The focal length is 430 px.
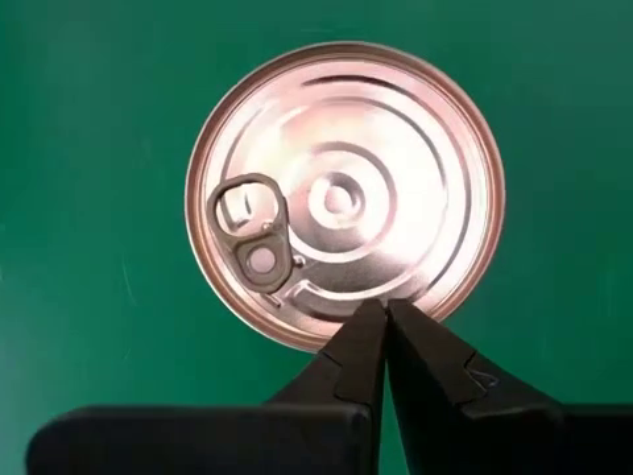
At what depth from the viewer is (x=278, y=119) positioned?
0.124m

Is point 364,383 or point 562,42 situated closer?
point 364,383

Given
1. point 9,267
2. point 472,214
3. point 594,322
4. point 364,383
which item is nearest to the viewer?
point 364,383

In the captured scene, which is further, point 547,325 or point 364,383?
point 547,325

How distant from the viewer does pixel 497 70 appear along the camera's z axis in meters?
0.153

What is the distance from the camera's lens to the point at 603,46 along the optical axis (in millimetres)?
151

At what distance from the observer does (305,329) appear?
0.120 meters

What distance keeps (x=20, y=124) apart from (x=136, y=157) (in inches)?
1.90

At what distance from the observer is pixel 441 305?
0.390ft

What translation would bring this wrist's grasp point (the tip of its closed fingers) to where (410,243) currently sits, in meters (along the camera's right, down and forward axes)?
(0.009, -0.018, 0.014)

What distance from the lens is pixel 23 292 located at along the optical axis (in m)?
0.161

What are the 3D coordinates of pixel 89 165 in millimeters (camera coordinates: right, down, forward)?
(-85, -27, 165)

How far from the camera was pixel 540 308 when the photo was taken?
0.141 meters

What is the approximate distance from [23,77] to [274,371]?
14.9cm

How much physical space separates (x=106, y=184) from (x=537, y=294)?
16.0 centimetres

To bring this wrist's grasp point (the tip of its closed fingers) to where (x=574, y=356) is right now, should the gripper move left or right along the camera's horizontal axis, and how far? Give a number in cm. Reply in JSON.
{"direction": "right", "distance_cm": 6.9}

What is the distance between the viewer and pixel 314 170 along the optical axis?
0.126m

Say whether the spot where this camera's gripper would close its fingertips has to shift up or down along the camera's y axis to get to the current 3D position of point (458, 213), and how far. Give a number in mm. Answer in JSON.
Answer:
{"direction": "up", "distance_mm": 27}

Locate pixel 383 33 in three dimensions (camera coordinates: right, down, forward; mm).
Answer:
(25, -77, 160)

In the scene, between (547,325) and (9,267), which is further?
(9,267)

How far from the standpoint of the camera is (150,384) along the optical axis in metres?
0.152

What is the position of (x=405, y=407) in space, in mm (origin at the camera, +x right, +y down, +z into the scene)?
(18, 34, 83)

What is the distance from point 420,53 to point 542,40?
0.151 feet

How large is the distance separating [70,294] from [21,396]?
38mm

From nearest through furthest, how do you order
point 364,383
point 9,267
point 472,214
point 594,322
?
point 364,383 < point 472,214 < point 594,322 < point 9,267

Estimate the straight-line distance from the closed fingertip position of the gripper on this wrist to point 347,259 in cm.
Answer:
2.3

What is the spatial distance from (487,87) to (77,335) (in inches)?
6.81
